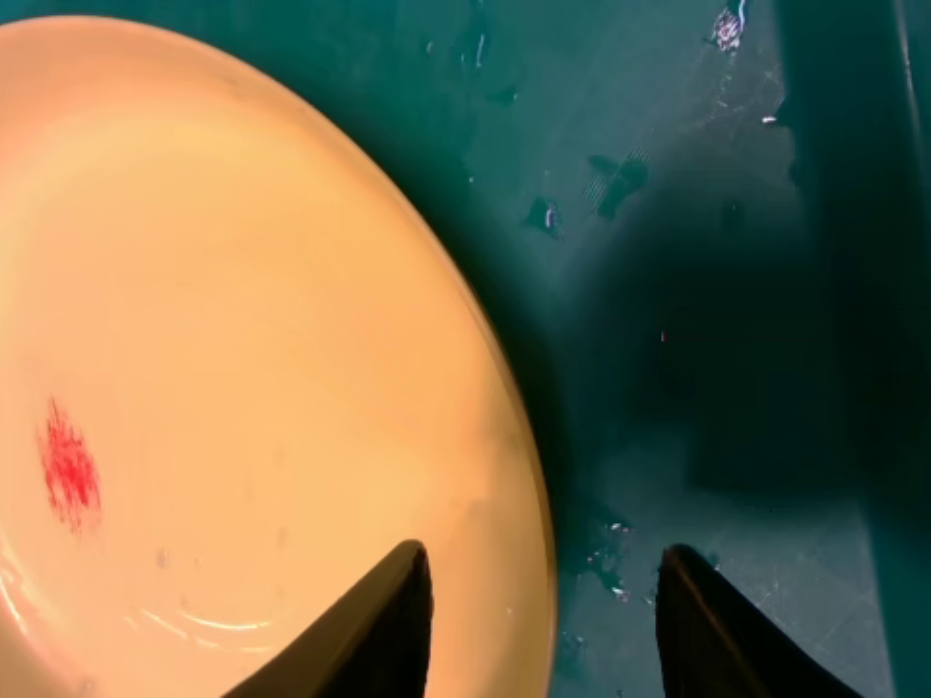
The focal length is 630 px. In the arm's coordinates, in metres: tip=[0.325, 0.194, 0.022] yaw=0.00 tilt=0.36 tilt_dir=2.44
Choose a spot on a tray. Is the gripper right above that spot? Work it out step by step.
Tray: at (666, 158)
Spot straight below the gripper: (582, 497)
Gap right in the image: about 0.013 m
Gap up in the image: about 0.064 m
Image right, in the arm's axes = (cos(yaw), sin(yaw)) = (cos(0.00), sin(0.00)) = (1.000, 0.000)
Image up, in the arm's axes = (-sin(yaw), cos(yaw)) = (0.000, 1.000)
Move = gap right * image right + gap up * image up = 0.013 * (1.000, 0.000) + 0.064 * (0.000, 1.000) = (0.013, 0.064) m
New position = tip + move = (0.325, 0.194) + (0.013, 0.064) = (0.338, 0.258) m
Length of the move = sqrt(0.013^2 + 0.064^2) = 0.065 m
Lined up (within 0.02 m)? 0.065 >= 0.02, so no
